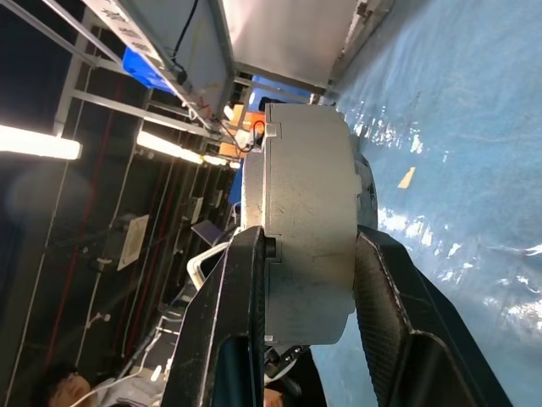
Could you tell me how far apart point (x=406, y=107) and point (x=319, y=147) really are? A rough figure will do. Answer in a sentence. The distance is about 374 mm.
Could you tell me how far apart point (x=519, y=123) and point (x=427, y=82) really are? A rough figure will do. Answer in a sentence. The distance is about 188 mm.
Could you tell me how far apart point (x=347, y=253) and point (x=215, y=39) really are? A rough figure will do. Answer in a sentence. The distance is about 956 mm.
